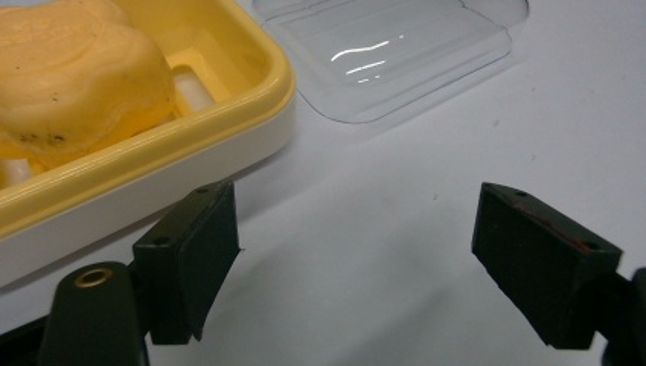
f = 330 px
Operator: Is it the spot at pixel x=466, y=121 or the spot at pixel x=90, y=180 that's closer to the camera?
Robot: the spot at pixel x=90, y=180
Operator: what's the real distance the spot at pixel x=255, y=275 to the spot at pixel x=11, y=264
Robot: 6.7 cm
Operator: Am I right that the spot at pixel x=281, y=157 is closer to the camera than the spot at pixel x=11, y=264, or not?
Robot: no
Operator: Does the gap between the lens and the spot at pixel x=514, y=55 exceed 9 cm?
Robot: yes
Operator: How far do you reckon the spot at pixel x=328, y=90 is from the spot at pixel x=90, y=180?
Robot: 10.5 cm
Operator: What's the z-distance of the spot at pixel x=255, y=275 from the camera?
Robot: 10.9 cm
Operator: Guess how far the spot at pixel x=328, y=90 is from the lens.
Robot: 15.8 cm
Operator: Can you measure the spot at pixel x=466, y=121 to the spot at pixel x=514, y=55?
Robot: 6.4 cm
